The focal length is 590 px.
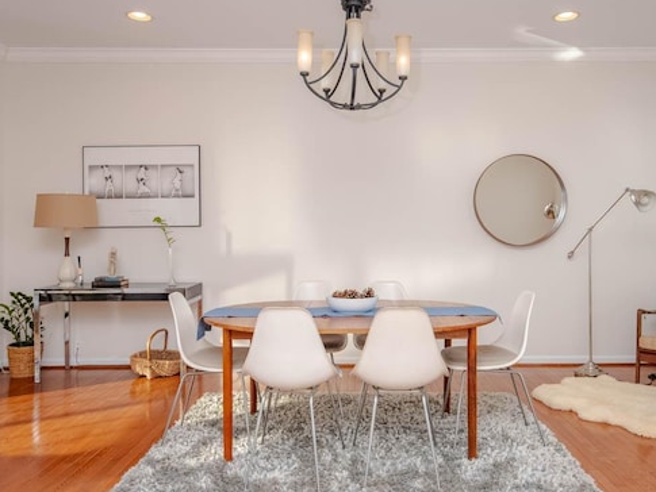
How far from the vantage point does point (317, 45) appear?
470 cm

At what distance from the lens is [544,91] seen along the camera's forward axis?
4840 mm

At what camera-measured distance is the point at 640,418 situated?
10.7 feet

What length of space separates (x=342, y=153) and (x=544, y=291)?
2.03m

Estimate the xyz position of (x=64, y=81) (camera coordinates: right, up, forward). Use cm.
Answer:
(-217, 136, 498)

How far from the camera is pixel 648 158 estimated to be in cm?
480

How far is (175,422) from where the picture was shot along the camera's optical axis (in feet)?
11.4

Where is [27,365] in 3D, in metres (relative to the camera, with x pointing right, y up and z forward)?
(-2.30, -0.92, 4.67)

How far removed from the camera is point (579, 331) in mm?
4843

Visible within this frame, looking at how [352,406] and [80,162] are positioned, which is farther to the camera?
[80,162]

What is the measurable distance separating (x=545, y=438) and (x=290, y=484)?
1.36 meters

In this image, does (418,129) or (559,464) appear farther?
(418,129)

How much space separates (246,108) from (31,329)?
2499mm

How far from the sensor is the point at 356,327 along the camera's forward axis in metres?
2.69

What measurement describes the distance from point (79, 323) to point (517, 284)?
3653mm

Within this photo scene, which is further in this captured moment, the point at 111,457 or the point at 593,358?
the point at 593,358

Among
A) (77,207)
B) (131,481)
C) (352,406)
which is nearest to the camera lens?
(131,481)

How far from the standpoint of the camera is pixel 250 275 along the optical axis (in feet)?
16.2

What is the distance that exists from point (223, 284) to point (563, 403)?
2.77 metres

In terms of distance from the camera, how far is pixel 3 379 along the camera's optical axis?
466cm

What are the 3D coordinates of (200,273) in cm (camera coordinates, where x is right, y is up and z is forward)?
(-105, -23, 496)

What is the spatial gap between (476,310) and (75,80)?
150 inches

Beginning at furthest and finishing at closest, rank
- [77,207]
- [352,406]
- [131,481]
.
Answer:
[77,207], [352,406], [131,481]
